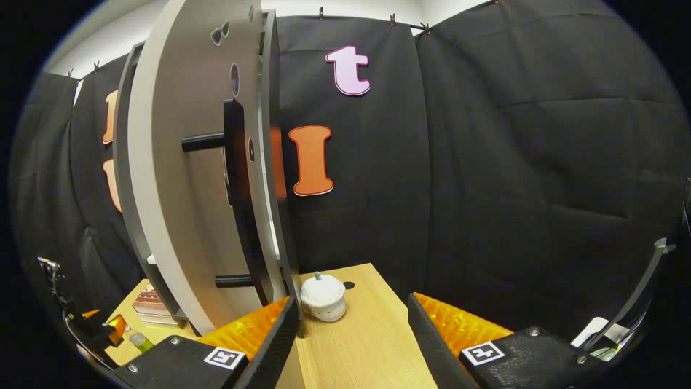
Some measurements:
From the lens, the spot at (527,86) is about 9.9 in away.
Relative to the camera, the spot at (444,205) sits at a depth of 19.5 in.
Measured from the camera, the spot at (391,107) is 18.8 in away.
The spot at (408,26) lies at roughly 17.6 in from the camera.
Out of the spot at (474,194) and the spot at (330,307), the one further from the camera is the spot at (474,194).
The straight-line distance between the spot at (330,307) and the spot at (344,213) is 10.0 in.
